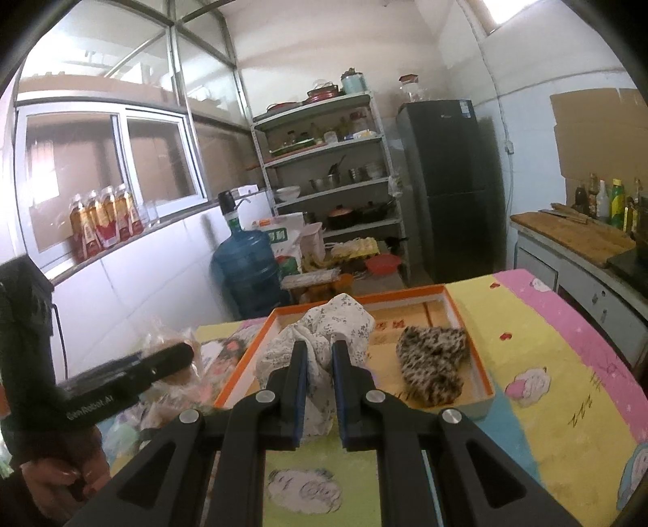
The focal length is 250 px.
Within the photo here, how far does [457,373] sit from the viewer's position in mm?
235

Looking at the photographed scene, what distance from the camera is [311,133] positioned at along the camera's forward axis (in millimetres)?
1903

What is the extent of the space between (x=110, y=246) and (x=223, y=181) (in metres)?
1.156

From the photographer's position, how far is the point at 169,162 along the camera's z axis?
3.061ft

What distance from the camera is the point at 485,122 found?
1.355 m

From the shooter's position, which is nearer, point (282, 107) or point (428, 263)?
point (282, 107)

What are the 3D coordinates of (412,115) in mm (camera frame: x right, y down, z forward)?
(627, -1158, 1348)

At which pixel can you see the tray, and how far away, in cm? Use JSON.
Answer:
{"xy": [478, 357], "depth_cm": 21.4}

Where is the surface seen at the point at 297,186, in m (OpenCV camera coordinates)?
(-0.196, -0.814, 1.969)

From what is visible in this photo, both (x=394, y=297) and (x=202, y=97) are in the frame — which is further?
(x=202, y=97)

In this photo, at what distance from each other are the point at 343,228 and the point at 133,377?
195.6cm

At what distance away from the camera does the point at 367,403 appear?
7.3 cm

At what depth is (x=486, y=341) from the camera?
26.5 centimetres

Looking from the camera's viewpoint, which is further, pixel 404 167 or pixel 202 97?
pixel 404 167

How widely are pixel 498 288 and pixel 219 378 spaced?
1.489 ft

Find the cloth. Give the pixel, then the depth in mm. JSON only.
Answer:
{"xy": [324, 337], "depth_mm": 137}

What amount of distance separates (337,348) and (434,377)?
158 mm

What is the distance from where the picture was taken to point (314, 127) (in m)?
1.884

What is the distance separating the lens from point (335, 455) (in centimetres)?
19.6
